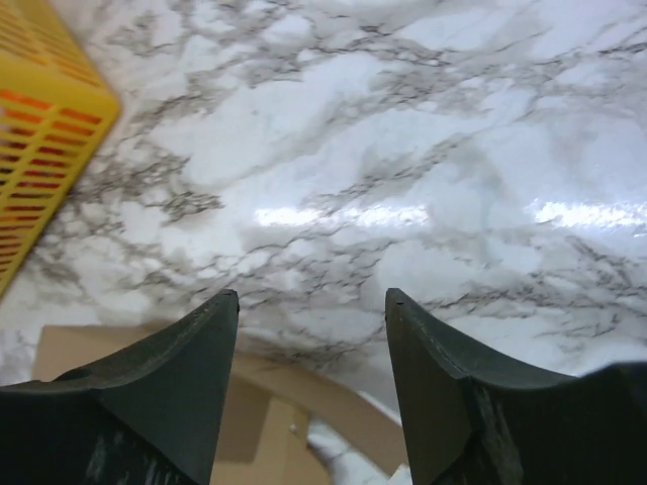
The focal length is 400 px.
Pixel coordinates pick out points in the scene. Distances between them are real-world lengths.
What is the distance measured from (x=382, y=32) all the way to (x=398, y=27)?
12 mm

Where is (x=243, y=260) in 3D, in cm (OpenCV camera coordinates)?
(-6.9, 1.3, 33.2)

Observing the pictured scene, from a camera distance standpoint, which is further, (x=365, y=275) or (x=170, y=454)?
(x=365, y=275)

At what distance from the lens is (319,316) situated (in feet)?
1.001

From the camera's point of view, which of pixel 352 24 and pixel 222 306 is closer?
pixel 222 306

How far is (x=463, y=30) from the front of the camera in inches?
10.01

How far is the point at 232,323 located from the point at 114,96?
13.77 inches

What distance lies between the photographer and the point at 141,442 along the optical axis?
0.072 m

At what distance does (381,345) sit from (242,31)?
273mm

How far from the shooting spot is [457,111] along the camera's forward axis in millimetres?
258

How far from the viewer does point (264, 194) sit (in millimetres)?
321

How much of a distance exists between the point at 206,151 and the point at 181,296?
5.24 inches

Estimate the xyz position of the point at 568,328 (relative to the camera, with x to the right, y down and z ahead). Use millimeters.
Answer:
(146, 51, 237)

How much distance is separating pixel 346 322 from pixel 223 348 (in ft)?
0.588

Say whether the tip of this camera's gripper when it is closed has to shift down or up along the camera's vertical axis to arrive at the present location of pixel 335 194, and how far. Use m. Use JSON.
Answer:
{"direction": "up", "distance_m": 0.057}

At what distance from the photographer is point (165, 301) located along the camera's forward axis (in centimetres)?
37.0

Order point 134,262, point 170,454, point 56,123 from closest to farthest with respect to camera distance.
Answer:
point 170,454 < point 56,123 < point 134,262

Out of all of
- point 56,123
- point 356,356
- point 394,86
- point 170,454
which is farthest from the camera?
point 56,123

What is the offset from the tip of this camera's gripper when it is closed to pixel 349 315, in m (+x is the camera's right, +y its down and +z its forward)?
(0.023, 0.033, 0.146)

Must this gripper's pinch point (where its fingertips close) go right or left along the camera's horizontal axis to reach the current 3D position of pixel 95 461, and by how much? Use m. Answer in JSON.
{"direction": "left", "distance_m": 0.030}

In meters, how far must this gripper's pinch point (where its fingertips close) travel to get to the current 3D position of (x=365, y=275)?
0.144

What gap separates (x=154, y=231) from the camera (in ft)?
1.221

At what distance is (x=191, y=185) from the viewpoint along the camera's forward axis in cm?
35.1

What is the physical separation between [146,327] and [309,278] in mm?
187

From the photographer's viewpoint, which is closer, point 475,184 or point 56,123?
point 475,184

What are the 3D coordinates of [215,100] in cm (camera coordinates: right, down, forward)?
(-9.4, -12.3, 33.7)

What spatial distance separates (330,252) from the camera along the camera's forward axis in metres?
0.299
